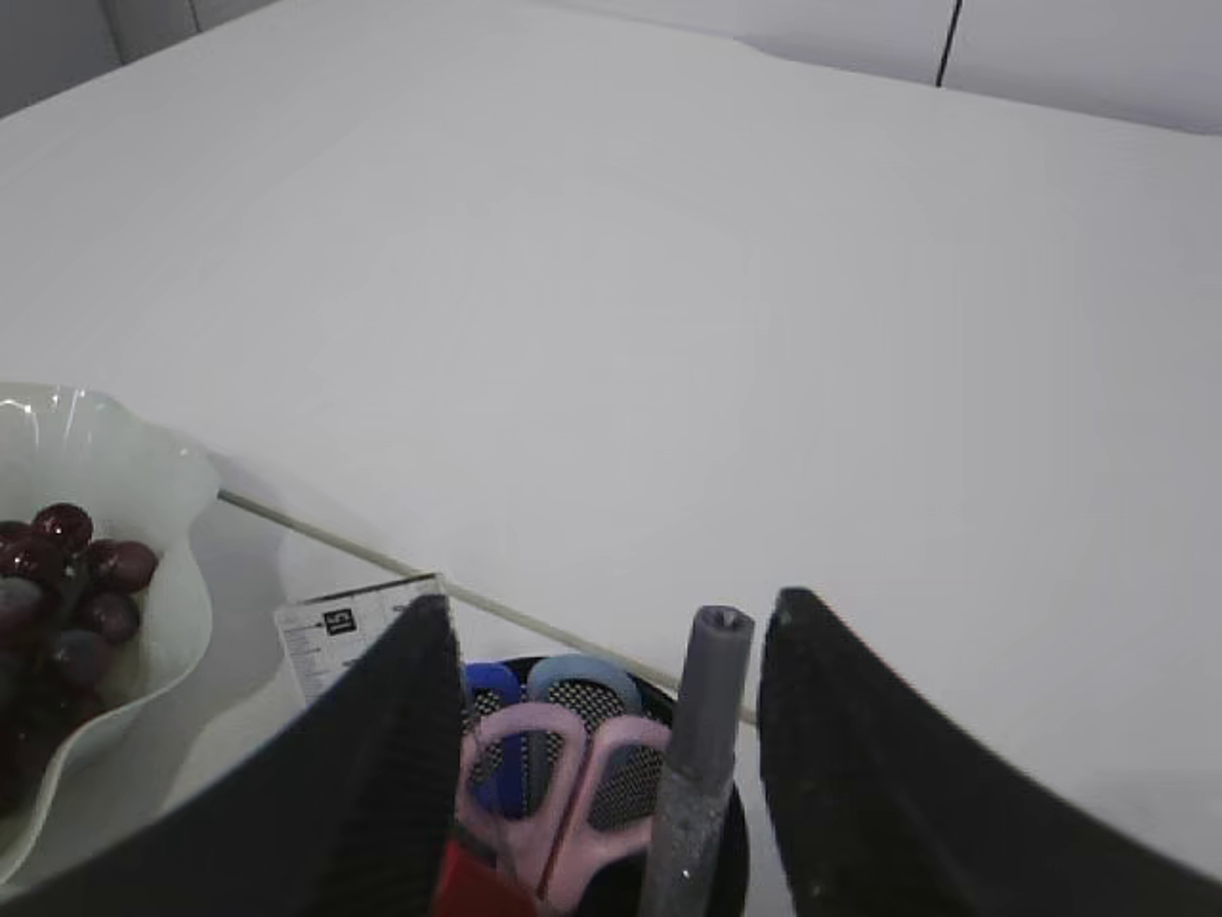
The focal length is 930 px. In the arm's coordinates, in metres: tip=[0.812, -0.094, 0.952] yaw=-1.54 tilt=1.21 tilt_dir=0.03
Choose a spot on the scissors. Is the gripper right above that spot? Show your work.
Scissors: pixel (554, 851)
Spot straight below the gripper: (600, 902)
Gap right in the picture ≈ -0.009 m
Gap up in the picture ≈ 0.008 m
Picture right, in the arm's axes = (cos(yaw), sin(yaw)) = (cos(-1.54), sin(-1.54)) = (0.031, -1.000)
Picture up, in the arm's axes = (-sin(yaw), cos(yaw)) = (1.000, 0.031)
Move = gap right * picture right + gap up * picture up = -0.009 * (0.031, -1.000) + 0.008 * (1.000, 0.031) = (0.008, 0.009) m
Goal = tip + move = (0.812, -0.094) + (0.008, 0.009) = (0.820, -0.085) m
Distance to move = sqrt(0.008^2 + 0.009^2) = 0.012 m
Lined up (within 0.02 m)? 0.012 < 0.02, so yes
